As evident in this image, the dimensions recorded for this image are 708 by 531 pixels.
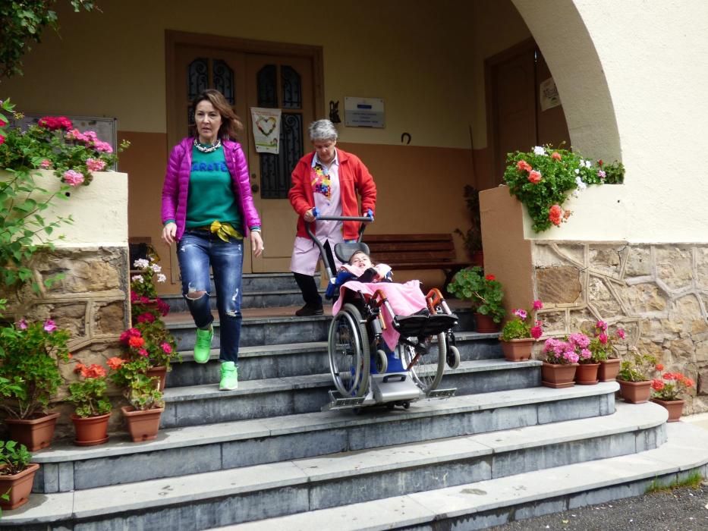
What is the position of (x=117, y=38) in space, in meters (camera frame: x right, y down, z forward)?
(-2.37, -2.27, 6.16)

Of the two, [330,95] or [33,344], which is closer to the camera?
[33,344]

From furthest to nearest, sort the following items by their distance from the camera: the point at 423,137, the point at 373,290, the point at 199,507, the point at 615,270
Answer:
1. the point at 423,137
2. the point at 615,270
3. the point at 373,290
4. the point at 199,507

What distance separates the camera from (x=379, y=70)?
23.6 ft

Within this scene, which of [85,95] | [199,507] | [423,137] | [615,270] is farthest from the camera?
[423,137]

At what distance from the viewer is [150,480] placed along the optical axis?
10.1ft

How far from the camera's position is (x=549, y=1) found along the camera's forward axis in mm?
4801

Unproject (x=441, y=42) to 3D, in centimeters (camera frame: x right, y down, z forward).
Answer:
(107, -272, 753)

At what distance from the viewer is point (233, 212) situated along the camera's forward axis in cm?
373

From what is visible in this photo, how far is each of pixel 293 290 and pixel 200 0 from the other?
3.27m

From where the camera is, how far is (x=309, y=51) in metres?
6.87

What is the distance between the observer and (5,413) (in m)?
3.13

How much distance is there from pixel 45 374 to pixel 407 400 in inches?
74.1

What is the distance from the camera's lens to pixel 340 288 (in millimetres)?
3602

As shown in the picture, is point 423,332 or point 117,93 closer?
point 423,332

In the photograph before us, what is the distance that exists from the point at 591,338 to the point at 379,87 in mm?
3926

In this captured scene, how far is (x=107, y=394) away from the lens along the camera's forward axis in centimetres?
335

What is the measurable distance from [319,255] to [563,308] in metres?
1.90

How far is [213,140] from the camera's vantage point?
372cm

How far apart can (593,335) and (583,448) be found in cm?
127

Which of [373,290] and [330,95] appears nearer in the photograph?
[373,290]

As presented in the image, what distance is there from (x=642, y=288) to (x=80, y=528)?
4325mm

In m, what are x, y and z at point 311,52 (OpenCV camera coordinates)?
(-0.47, -2.38, 6.88)
